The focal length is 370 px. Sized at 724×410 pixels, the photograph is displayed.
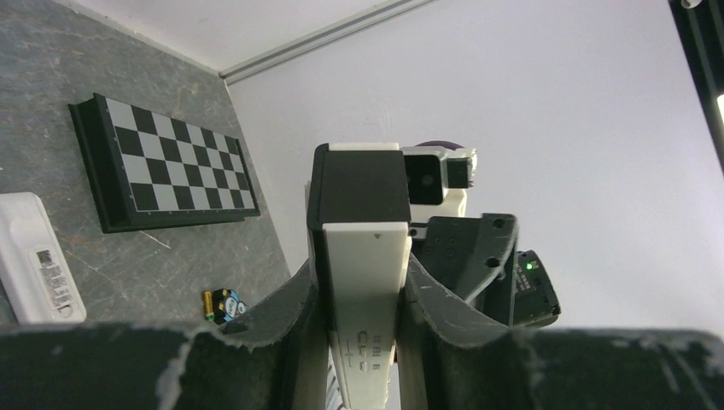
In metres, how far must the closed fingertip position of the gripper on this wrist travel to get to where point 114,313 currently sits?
0.384

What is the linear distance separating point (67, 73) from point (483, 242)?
0.510m

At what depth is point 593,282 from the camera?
795 millimetres

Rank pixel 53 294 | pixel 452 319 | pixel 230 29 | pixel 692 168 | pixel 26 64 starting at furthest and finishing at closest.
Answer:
pixel 692 168
pixel 230 29
pixel 26 64
pixel 53 294
pixel 452 319

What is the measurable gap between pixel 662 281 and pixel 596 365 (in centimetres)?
96.6

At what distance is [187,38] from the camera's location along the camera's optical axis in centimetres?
67.3

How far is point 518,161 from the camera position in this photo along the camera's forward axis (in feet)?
2.619

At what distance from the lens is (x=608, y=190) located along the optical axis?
773 millimetres

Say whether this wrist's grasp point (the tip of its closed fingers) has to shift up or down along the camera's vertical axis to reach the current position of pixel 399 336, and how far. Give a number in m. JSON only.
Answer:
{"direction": "down", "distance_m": 0.020}

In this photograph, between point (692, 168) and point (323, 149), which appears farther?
point (692, 168)

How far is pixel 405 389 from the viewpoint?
0.325 feet

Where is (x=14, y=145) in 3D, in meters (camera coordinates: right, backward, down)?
(-0.342, -0.354, -0.058)

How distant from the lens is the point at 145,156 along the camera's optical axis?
1.524ft

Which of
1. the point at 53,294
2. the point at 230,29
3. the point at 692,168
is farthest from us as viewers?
the point at 692,168

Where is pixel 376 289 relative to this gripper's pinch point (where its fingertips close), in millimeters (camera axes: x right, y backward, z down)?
(4, 51, 4)

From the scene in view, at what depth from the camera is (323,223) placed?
0.270ft

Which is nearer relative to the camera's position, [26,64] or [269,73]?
[26,64]

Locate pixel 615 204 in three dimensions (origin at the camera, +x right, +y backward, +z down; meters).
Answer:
(0.524, -0.773, -0.003)

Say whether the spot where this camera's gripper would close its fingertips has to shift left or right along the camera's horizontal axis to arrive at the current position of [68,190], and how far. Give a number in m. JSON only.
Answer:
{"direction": "left", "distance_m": 0.319}

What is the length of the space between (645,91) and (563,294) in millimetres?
452

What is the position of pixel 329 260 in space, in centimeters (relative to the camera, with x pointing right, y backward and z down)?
(-0.9, -9.0, 1.3)

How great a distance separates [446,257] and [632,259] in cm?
74.1

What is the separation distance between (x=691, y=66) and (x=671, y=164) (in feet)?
0.647

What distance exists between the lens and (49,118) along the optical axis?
39.7 centimetres

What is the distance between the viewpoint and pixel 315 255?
89 mm

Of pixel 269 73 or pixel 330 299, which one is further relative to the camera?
pixel 269 73

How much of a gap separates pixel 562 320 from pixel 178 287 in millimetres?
772
